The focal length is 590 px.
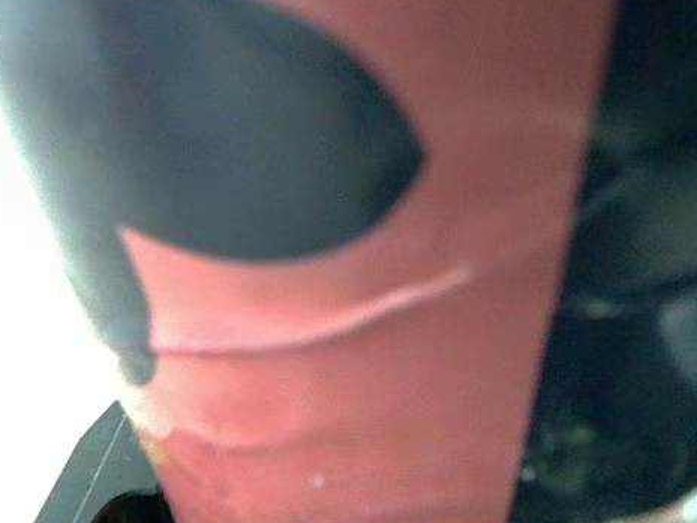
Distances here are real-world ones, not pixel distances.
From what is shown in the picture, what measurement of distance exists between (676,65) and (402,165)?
0.019 meters

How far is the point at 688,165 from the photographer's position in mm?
39

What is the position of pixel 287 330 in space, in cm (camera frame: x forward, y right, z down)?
(4.8, -0.5, 0.5)

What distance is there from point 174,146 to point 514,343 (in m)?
0.029

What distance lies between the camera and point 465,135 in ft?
0.126

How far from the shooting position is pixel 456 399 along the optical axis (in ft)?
0.160

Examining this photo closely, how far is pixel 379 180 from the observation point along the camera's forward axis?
4.1 centimetres

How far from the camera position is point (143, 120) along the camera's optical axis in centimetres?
4.3

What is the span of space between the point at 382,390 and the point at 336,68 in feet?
0.085

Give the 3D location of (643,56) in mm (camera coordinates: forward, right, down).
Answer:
(35, 18, -13)

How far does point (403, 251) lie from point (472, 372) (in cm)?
1.2

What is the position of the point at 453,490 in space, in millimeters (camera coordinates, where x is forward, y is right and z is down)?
(55, 10, 22)

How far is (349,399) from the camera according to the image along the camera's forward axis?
5.0cm

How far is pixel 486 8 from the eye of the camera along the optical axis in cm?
3.5

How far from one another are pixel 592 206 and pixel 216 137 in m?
0.027

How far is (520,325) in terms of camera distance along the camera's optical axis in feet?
0.147

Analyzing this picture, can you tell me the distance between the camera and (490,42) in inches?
1.40

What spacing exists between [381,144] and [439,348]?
1.7cm
